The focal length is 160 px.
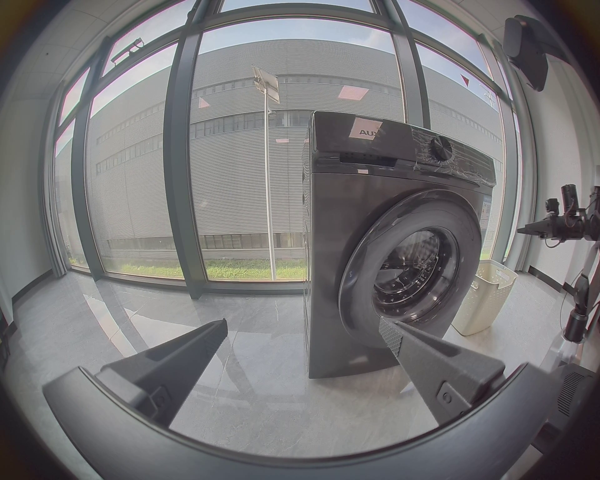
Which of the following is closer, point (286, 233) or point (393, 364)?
point (393, 364)

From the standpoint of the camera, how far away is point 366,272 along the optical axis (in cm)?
32.6

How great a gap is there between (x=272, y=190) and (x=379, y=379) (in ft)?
3.529

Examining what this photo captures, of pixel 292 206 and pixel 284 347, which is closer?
pixel 284 347

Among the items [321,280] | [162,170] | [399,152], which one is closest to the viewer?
[399,152]

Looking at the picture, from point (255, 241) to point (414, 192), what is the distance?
912 mm

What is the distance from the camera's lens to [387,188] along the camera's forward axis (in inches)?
11.65

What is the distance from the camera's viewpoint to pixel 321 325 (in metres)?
0.404

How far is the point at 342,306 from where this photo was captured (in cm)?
34.5

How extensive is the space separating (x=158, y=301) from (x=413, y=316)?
1480 mm

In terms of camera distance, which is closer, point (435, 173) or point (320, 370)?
point (435, 173)

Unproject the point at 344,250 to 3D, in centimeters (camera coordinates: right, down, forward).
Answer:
(9.6, 2.2, 33.8)

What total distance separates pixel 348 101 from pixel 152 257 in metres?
1.783

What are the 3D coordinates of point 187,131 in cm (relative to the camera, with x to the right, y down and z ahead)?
(-70.0, -68.1, 77.5)

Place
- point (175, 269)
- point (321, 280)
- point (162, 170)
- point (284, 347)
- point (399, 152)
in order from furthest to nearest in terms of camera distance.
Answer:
point (175, 269) → point (162, 170) → point (284, 347) → point (321, 280) → point (399, 152)

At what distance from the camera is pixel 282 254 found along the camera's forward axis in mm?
1061

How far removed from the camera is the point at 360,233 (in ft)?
1.070

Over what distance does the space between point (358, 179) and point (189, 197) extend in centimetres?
102.8

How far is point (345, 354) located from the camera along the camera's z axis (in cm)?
45.7

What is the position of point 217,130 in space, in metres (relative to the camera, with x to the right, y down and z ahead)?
(-0.491, -0.661, 0.802)

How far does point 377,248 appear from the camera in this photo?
32.7 cm

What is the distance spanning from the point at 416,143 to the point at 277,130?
792mm

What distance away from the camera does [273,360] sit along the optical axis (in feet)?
1.980
